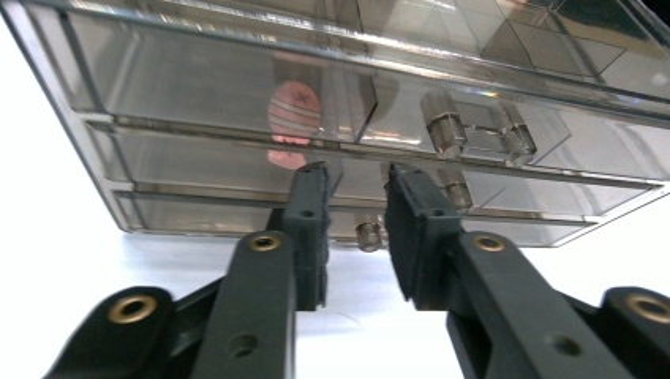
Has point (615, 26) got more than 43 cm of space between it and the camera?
No

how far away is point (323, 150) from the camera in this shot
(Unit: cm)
10.6

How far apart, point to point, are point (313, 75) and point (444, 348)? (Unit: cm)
13.2

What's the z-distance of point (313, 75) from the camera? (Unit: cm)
8.7

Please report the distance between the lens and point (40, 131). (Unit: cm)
16.0

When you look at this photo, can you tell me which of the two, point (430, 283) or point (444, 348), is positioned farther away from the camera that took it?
point (444, 348)

